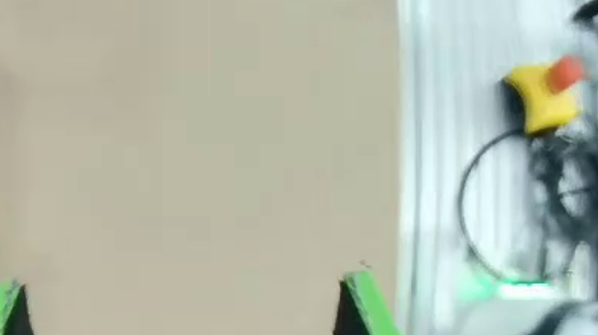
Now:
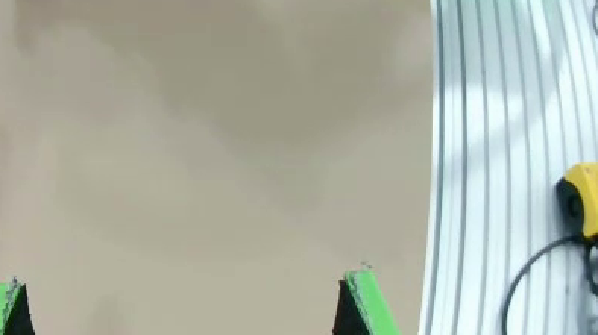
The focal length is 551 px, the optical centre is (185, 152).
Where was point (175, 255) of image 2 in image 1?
[183, 172]
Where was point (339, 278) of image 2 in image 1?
[326, 180]
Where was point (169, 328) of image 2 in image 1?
[186, 239]
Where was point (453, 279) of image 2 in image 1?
[411, 170]
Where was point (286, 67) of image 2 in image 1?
out of view
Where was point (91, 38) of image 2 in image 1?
out of view
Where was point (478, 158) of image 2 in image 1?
[429, 58]
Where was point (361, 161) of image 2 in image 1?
[338, 74]
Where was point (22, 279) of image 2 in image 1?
[46, 212]
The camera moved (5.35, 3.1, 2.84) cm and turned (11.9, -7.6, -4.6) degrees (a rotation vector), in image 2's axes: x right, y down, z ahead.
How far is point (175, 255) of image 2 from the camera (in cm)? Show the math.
Match in image 1: (183, 172)
Lens distortion: small
With the camera's turn undone = (183, 172) rotated by (-11.9, 7.6, 4.6) degrees = (251, 293)
Disparity in x = 251 − 175 = 76 px
Pixels from centre = 251 − 185 = 66 px
Depth = (focal length × move right − pixels from centre × move ahead) ÷ disparity = (551 × 5.35 − 66 × 2.84) ÷ 76 = (2947.85 − 187.44) ÷ 76 = 2760.41 ÷ 76 = 36.3 cm
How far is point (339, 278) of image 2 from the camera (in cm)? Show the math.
Match in image 1: (326, 180)
Lens distortion: too large to triangulate
Estimated depth ≈ 35.6 cm
